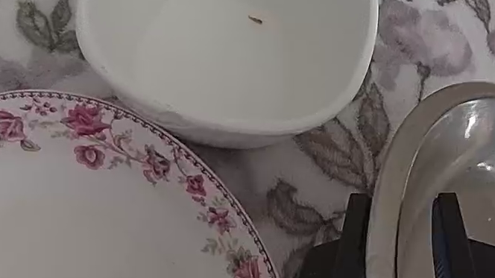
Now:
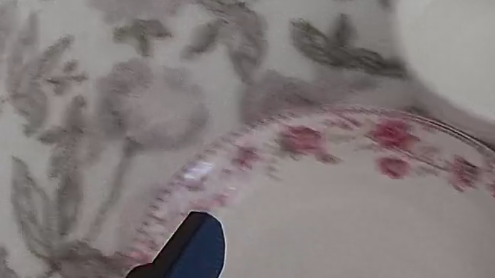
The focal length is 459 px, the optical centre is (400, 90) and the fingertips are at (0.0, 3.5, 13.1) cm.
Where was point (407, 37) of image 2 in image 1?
[86, 17]
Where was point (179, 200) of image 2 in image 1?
out of view
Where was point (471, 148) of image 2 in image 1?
[158, 138]
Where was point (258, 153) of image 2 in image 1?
out of view
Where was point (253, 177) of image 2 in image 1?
out of view
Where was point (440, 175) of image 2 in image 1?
[134, 166]
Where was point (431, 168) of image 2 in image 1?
[124, 159]
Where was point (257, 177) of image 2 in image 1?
out of view
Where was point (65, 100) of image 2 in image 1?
out of view
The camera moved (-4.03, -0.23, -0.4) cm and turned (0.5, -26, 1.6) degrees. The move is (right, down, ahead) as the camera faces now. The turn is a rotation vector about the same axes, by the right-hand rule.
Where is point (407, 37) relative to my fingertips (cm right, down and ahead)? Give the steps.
In image 1: (86, 17)
Lens distortion: too large to triangulate
Estimated depth ≈ 15.7 cm
Right of the camera = (x - centre x) · depth / focal length = (407 - 400) · 15.7 / 459 = 0.2 cm
Down from the camera = (y - centre y) · depth / focal length = (37 - 90) · 15.7 / 459 = -1.8 cm
From the fingertips = (right, down, depth) - fingertips = (0.2, -1.8, 15.7) - (0.0, 3.5, 13.1) = (0.2, -5.3, 2.6) cm
Would the fingertips close on that exact spot? no
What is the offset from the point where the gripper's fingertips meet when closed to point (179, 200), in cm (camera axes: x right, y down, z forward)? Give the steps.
In image 1: out of view, so can't triangulate
Estimated depth ≈ 16.3 cm
Right of the camera ≈ -8.8 cm
Down from the camera ≈ 4.4 cm
From the fingertips = (right, down, depth) - fingertips = (-8.8, 4.4, 16.3) - (0.0, 3.5, 13.1) = (-8.8, 0.9, 3.2) cm
Would the fingertips close on that exact spot? no
